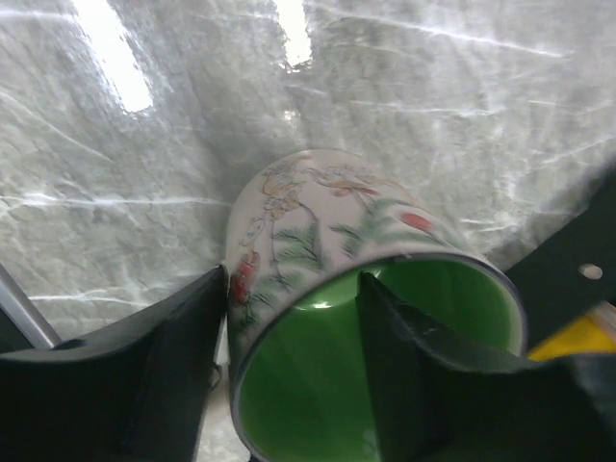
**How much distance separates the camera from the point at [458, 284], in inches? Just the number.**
5.7

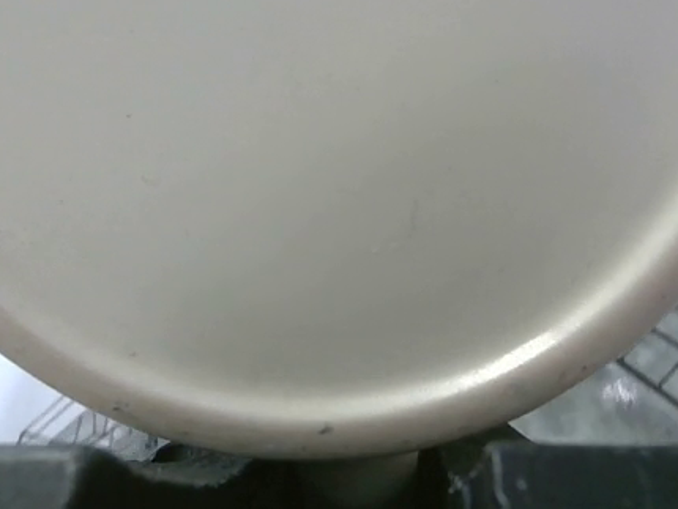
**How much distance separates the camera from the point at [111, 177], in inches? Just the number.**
2.5

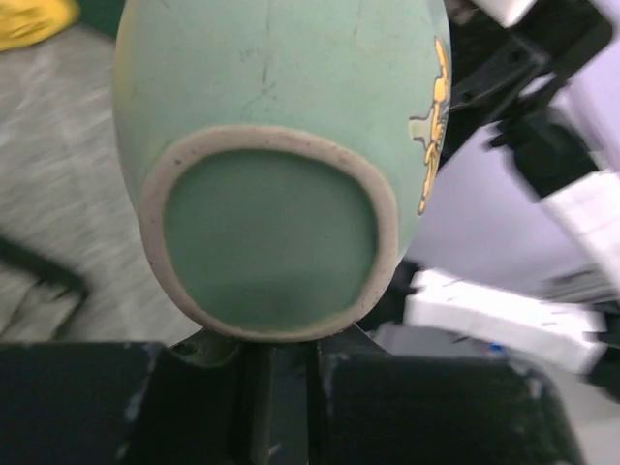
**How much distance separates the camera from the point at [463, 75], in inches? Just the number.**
9.1

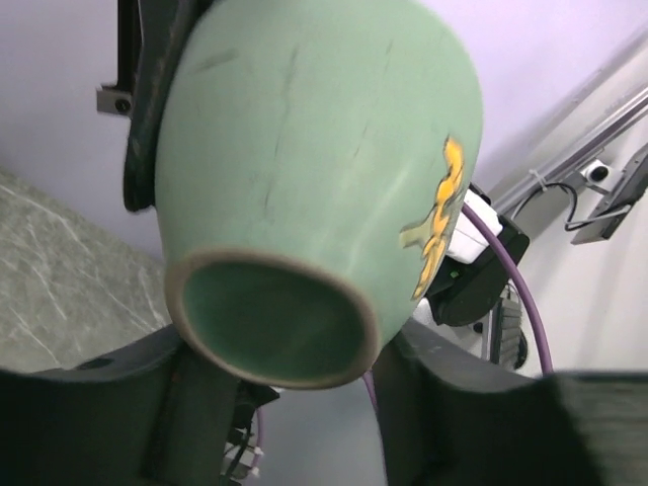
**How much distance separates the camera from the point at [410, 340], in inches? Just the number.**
3.6

